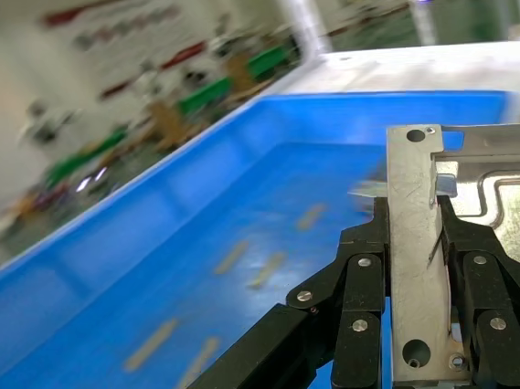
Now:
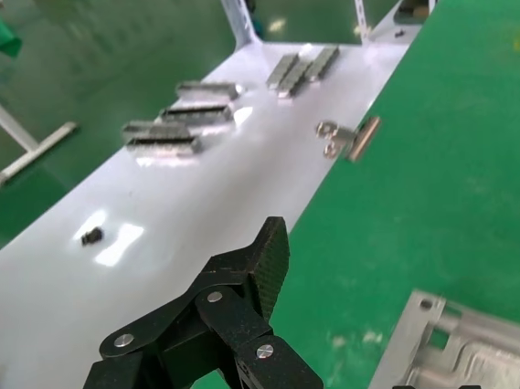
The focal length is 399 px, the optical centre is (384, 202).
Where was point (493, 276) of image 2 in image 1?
out of view
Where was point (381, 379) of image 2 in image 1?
out of view
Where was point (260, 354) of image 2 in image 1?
on the gripper
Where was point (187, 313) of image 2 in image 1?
on the gripper
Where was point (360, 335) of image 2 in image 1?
out of view
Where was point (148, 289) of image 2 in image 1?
out of view
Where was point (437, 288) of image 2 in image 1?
out of view
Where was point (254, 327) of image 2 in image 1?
on the gripper
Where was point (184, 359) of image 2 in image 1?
on the gripper
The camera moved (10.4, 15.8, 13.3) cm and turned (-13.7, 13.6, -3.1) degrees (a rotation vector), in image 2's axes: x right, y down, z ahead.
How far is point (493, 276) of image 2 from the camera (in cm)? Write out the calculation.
Match in image 1: out of view, so can't triangulate
Estimated depth ≈ 30.4 cm
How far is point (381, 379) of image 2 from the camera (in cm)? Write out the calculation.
Match in image 1: out of view, so can't triangulate
Estimated depth ≈ 24.7 cm
